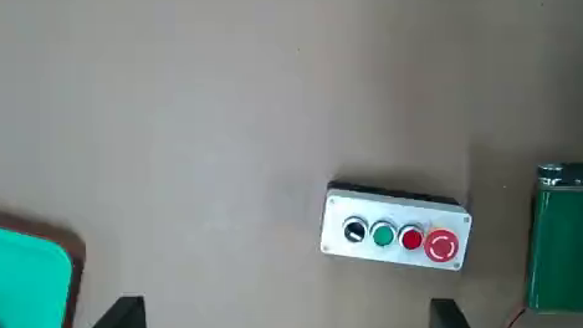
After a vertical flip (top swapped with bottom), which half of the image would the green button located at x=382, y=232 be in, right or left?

right

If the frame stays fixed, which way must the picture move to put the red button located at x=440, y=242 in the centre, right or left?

left

